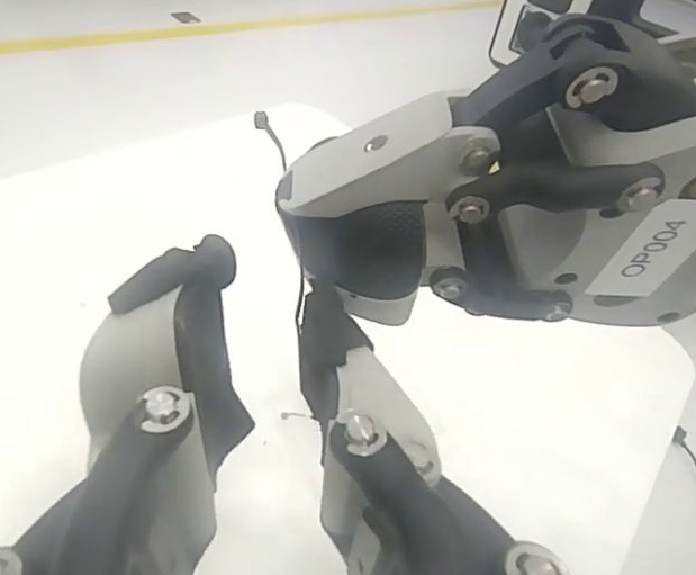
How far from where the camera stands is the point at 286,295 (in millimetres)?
457

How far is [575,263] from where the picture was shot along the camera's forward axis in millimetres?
141

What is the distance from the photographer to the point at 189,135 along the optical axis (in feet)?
1.936

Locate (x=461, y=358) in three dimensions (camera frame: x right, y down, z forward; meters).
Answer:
(0.097, 0.066, 0.474)

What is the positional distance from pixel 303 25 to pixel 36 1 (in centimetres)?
139.3

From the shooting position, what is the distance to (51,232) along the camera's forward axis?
1.372 ft

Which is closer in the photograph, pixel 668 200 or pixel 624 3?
pixel 668 200

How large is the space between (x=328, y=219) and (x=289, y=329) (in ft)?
1.007

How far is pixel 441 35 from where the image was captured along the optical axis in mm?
3476

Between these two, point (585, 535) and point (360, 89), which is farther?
point (360, 89)

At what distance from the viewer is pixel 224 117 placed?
6.450 ft

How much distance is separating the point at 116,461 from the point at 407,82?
291.7 cm

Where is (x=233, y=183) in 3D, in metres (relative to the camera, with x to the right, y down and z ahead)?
(-0.134, -0.115, 0.553)

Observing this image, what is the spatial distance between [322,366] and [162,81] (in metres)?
2.228

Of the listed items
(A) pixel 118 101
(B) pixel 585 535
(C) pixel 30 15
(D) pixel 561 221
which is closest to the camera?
(D) pixel 561 221

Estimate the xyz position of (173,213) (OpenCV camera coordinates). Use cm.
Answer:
(-18.0, -7.4, 48.7)

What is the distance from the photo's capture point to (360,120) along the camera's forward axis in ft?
7.595

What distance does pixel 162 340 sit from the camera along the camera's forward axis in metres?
0.104

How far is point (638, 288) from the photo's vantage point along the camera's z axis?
15.0cm

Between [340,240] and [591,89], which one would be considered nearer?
[591,89]

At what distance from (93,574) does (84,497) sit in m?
0.014

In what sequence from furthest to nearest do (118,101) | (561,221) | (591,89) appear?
(118,101) > (561,221) > (591,89)

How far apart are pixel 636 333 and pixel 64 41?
7.652 feet
